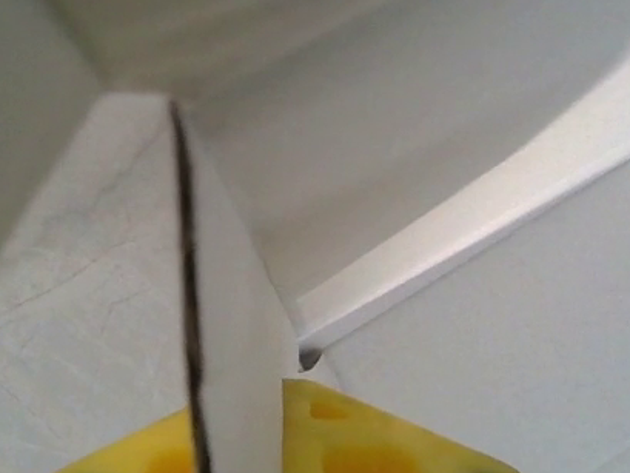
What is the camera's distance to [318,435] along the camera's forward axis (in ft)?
0.244

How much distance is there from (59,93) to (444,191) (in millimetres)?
123

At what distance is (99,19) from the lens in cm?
17.6

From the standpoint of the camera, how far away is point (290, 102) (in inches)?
7.25

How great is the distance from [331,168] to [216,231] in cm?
4.1

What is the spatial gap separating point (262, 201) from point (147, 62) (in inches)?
2.18

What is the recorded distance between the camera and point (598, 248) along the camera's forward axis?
19.9 cm

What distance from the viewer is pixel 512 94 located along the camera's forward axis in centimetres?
19.2

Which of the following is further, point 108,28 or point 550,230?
point 550,230

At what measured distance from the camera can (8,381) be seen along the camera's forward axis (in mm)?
180

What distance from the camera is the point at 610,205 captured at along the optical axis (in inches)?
7.83

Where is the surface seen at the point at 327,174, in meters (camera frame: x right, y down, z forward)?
(0.004, -0.019, 0.187)

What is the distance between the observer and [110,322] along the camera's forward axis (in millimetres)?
183

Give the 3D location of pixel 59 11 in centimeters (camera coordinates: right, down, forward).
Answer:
(-7.8, -6.9, 17.4)

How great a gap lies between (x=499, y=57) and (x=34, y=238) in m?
0.155

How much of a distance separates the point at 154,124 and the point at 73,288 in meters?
0.056

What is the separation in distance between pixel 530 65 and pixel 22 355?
182mm

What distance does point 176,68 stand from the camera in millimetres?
180

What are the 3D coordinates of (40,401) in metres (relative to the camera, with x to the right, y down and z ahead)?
(-0.083, 0.050, 0.182)
